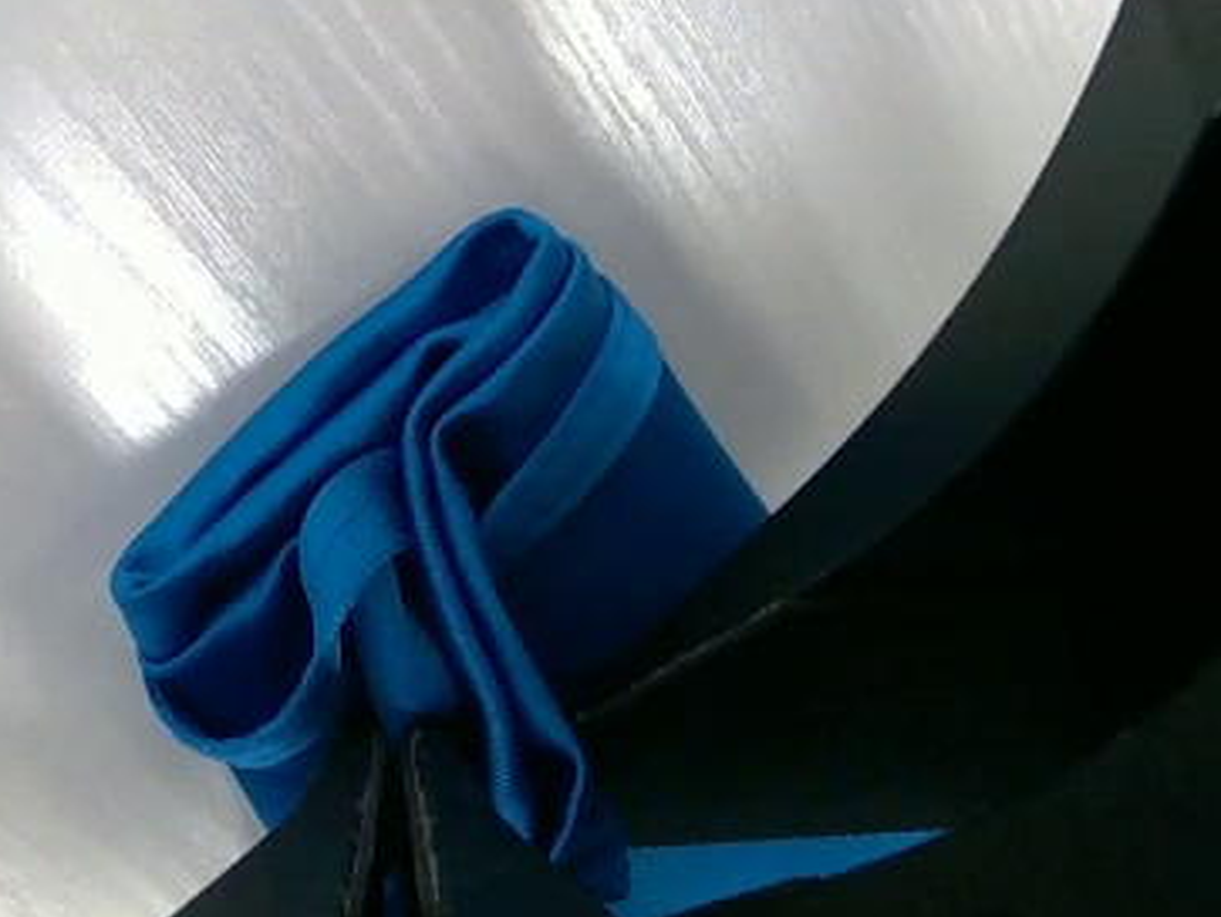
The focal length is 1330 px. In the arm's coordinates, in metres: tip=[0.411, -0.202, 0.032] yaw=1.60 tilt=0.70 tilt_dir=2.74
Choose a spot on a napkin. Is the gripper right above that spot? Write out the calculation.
Napkin: at (484, 473)
Spot straight below the gripper: (340, 694)
Gap right in the picture ~ 0.012 m
Gap up in the picture ~ 0.031 m
Picture right, in the arm's axes = (cos(yaw), sin(yaw)) = (cos(1.60), sin(1.60)) = (-0.029, 1.000)
Picture up, in the arm's axes = (-sin(yaw), cos(yaw)) = (-1.000, -0.029)
Move = gap right * picture right + gap up * picture up = 0.012 * (-0.029, 1.000) + 0.031 * (-1.000, -0.029) = (-0.031, 0.011) m
Goal = tip + move = (0.411, -0.202) + (-0.031, 0.011) = (0.380, -0.191) m
Distance to move = sqrt((-0.031)**2 + 0.011**2) = 0.033 m
Lined up (within 0.02 m)? 0.033 >= 0.02, so no
